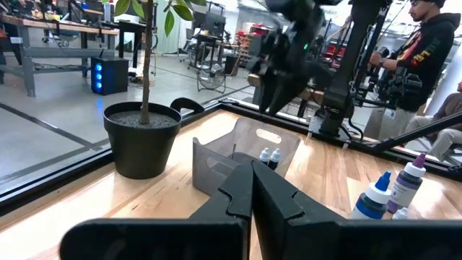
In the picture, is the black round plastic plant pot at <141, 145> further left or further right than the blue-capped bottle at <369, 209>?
left
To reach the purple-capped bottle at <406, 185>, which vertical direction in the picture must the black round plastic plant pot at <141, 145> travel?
down
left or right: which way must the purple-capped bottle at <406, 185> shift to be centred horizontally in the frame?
left
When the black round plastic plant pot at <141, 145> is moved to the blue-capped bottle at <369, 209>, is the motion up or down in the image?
down
